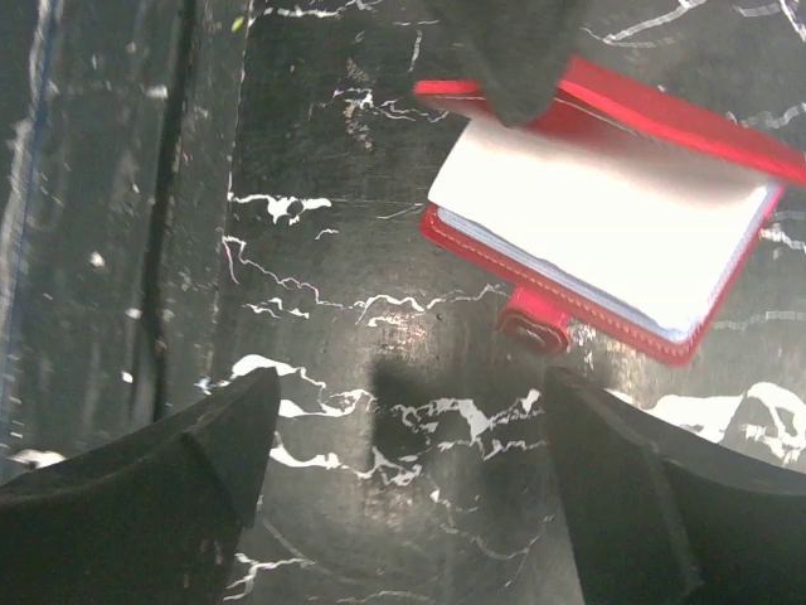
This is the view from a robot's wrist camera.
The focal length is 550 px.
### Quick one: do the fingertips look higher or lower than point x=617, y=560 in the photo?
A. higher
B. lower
A

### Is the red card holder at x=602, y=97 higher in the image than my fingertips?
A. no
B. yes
B

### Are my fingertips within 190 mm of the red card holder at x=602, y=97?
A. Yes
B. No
A

